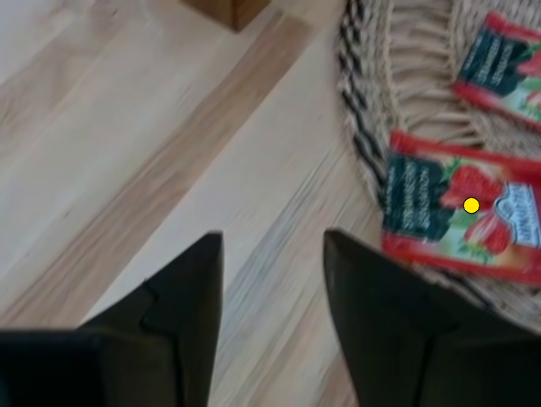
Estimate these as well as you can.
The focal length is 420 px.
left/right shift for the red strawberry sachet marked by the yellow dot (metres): 0.093 to the right
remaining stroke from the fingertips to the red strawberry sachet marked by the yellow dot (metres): 0.072
